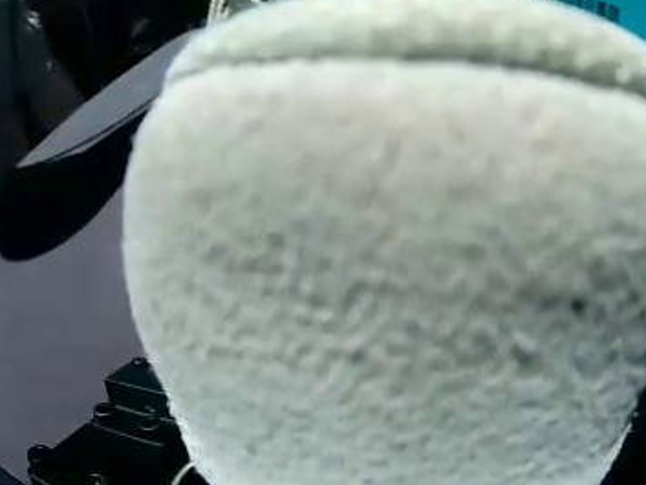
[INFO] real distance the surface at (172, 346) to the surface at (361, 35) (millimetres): 43
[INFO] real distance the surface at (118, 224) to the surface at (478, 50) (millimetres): 238
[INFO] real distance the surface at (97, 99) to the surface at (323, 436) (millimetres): 553
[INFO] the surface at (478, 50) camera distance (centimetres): 3
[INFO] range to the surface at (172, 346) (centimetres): 5
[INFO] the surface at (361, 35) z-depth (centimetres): 3
